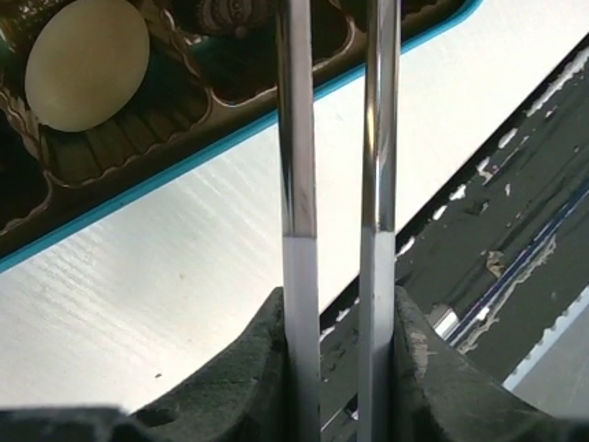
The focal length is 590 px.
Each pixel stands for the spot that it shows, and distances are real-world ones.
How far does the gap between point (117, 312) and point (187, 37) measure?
0.350 ft

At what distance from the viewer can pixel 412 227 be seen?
25.8 cm

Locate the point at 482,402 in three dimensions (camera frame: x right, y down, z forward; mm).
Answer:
(25, 24, 77)

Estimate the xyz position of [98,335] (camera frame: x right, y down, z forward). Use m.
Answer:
(-0.069, 0.041, 0.217)

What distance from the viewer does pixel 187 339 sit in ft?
0.760

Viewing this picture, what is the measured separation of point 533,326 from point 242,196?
0.605 feet

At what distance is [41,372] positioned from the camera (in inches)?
8.39

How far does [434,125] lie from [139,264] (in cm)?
12.9

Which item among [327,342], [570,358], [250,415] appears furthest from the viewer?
[570,358]

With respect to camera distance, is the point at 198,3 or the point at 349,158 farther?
the point at 349,158

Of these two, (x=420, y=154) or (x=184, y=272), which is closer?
(x=184, y=272)

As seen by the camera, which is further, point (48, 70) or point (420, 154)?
point (420, 154)

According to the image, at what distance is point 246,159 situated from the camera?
217 mm

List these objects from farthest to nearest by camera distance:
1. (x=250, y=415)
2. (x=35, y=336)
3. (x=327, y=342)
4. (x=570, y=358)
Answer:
1. (x=570, y=358)
2. (x=327, y=342)
3. (x=35, y=336)
4. (x=250, y=415)

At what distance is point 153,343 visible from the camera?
22.7 cm

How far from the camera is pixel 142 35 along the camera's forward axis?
15.6 cm

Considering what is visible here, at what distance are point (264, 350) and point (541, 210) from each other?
8.87 inches

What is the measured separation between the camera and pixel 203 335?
23.4 cm

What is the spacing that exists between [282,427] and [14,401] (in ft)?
0.542

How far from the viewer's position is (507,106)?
0.256 metres

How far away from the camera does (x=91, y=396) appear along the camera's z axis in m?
0.223

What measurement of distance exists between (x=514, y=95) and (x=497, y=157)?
0.092ft

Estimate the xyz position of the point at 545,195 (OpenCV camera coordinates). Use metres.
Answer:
(0.124, -0.013, 0.282)
